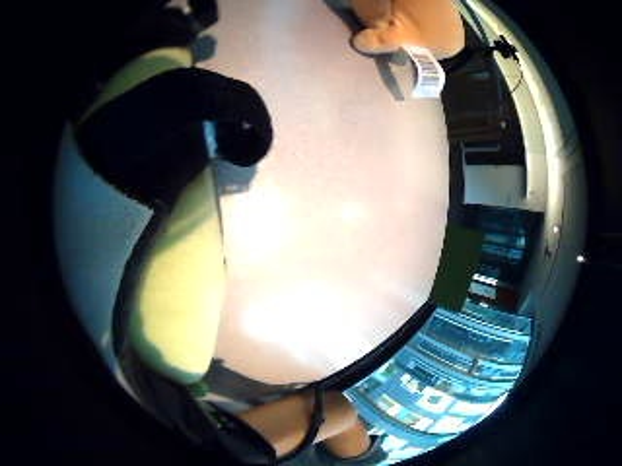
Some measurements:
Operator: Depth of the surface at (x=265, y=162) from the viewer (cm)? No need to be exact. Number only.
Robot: 5
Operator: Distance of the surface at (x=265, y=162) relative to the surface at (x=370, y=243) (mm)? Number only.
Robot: 68
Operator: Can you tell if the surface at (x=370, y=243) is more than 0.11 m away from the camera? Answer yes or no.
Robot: no
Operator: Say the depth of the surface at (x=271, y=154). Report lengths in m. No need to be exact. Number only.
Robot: 0.05
